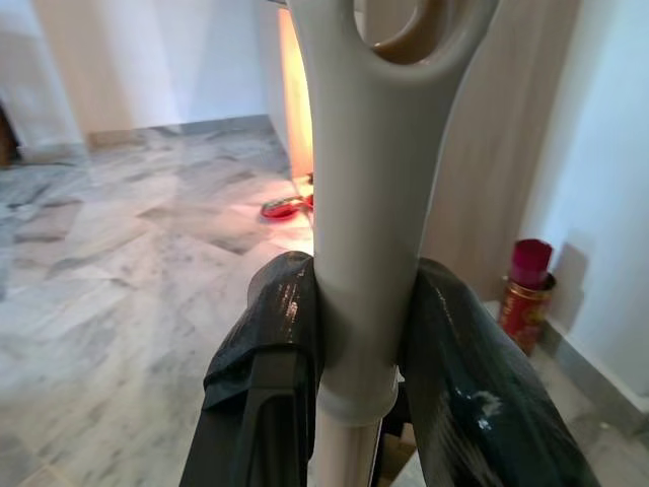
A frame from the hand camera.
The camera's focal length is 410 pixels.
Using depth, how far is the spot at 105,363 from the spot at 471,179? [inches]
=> Around 38.8 in, point to point.
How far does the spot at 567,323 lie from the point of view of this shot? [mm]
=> It's about 934 mm away.
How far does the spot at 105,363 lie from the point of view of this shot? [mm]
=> Close to 1030 mm.
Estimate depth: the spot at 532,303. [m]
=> The camera is 0.888 m from the spot at 532,303.
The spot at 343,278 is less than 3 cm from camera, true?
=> nope
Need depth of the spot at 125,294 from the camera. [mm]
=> It's 1257 mm away.
